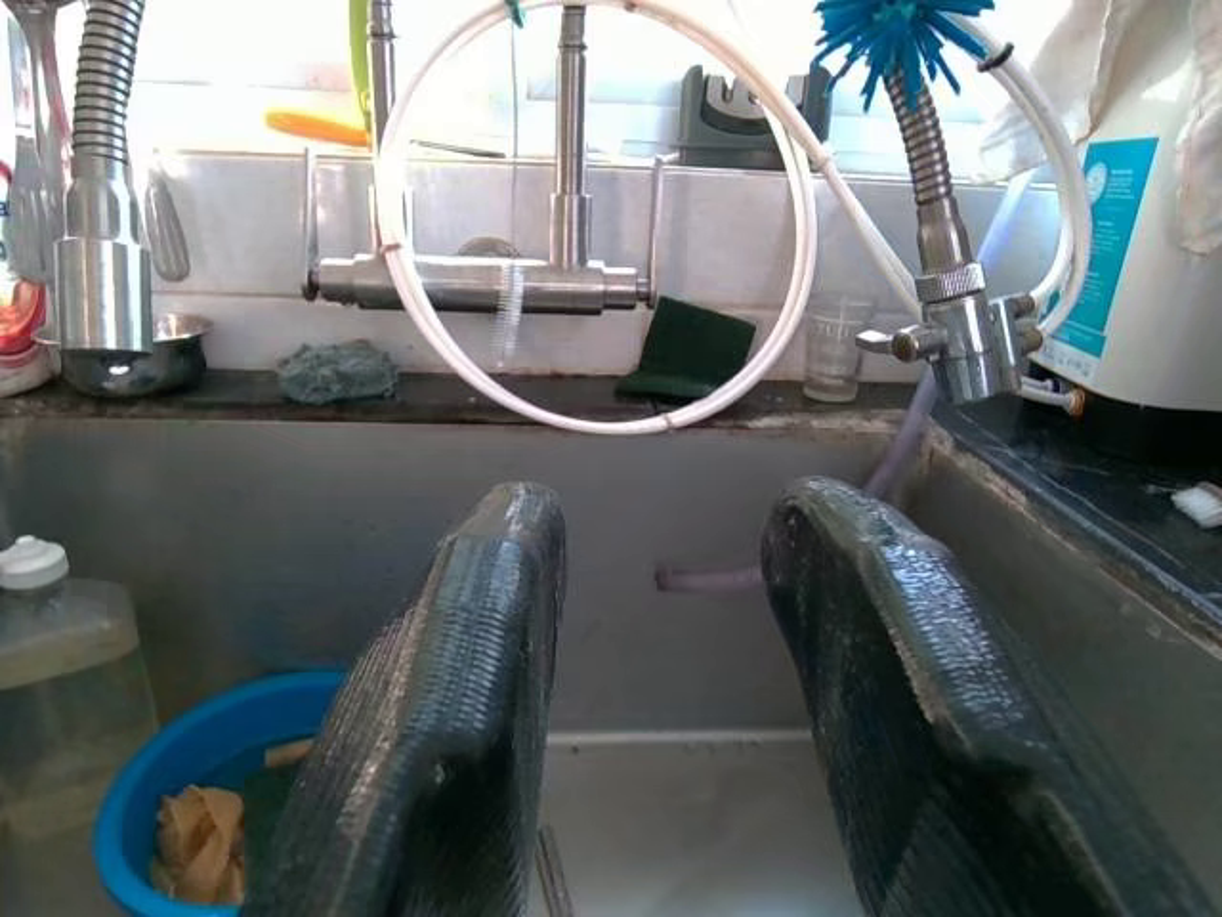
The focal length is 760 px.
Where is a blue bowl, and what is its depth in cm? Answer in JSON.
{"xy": [130, 812], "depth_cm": 38.1}
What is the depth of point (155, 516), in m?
0.426
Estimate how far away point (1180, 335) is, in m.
0.344
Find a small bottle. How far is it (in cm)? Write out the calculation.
Location: (48, 652)
Opposite edges: (78, 579), (78, 828)
Apparent span = 828 − 579 = 249 px
Actual span ≈ 13.9 cm
Depth = focal length × actual span / apparent span = 760 × 13.9 / 249 = 42.4 cm
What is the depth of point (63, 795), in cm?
42.0
